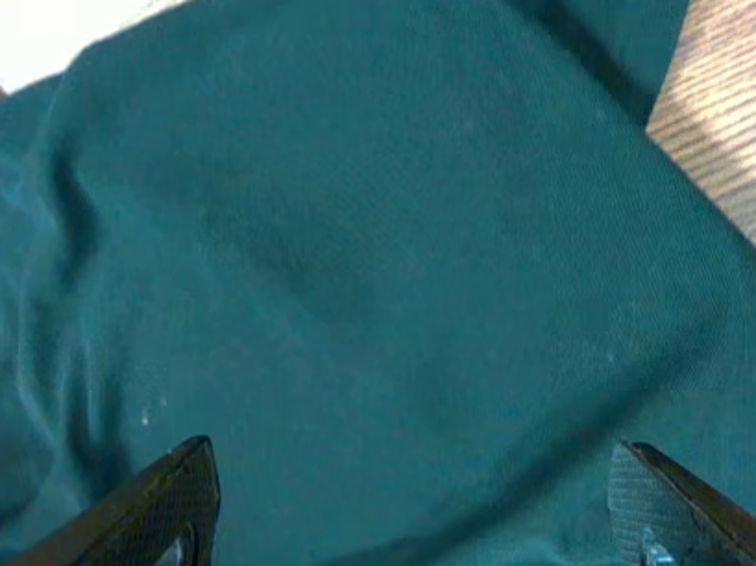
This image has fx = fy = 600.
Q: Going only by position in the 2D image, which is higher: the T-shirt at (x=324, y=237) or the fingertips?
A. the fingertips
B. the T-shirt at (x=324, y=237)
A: B
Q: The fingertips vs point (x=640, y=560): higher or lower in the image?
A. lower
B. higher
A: B
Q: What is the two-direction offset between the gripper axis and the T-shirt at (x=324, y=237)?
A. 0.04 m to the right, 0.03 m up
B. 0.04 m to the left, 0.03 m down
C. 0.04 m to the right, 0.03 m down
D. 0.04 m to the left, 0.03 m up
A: B
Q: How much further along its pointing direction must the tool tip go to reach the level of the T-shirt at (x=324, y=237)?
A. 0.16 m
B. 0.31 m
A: A
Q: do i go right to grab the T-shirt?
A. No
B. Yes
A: A
